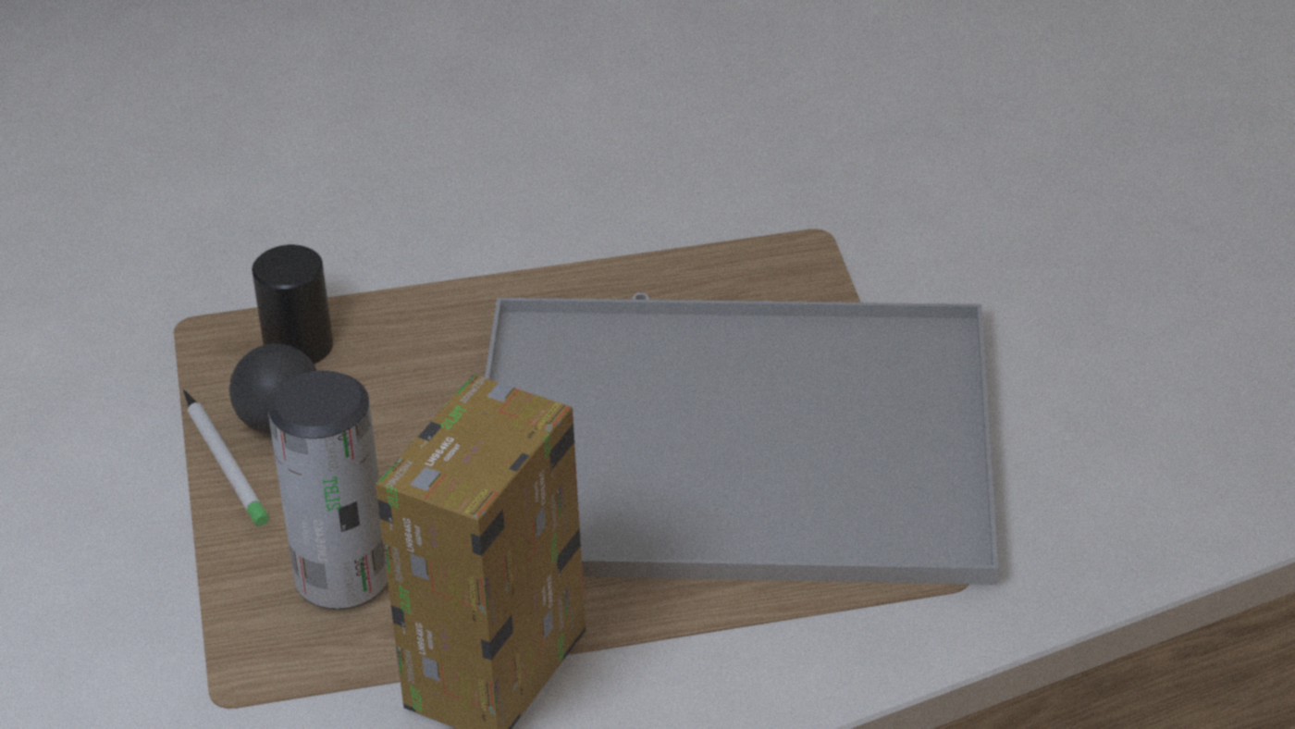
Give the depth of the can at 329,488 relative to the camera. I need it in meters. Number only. 1.43
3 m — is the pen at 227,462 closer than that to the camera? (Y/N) Y
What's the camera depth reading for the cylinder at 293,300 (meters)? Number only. 1.61
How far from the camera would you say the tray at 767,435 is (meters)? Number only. 1.59
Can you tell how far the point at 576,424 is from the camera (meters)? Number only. 1.60
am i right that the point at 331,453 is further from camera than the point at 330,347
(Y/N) N
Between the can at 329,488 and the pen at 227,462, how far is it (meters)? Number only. 0.16
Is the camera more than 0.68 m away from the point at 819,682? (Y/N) Y
